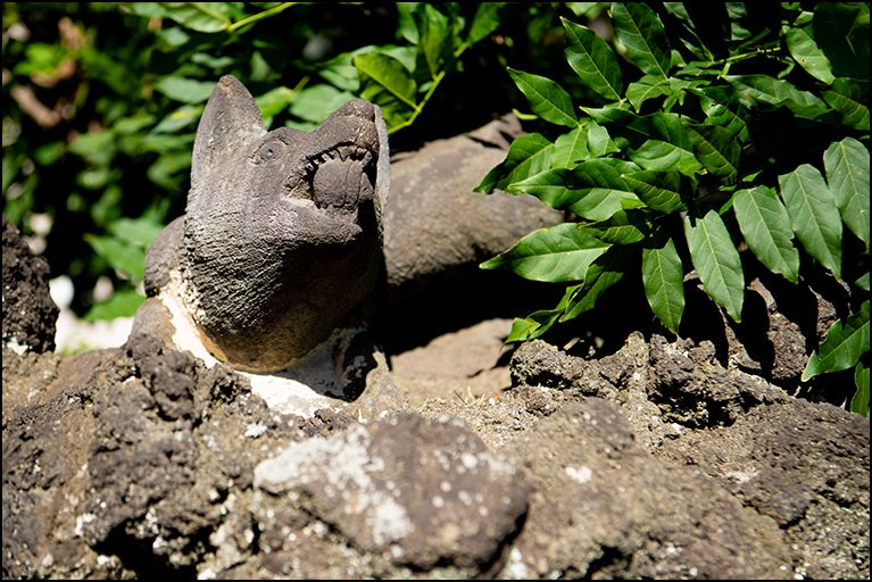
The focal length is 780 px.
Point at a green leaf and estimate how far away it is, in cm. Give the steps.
Pixel: (551, 254)
Endpoints: (481, 265), (608, 246)
Span in pixels = sqrt((608 - 481)^2 + (265 - 246)^2) = 128 px
Actual span ≈ 8.6 cm
Depth = focal length * actual span / span in pixels = 780 * 8.6 / 128 = 52.4 cm
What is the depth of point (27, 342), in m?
0.59
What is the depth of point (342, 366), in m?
0.57
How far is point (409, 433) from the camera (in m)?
0.41
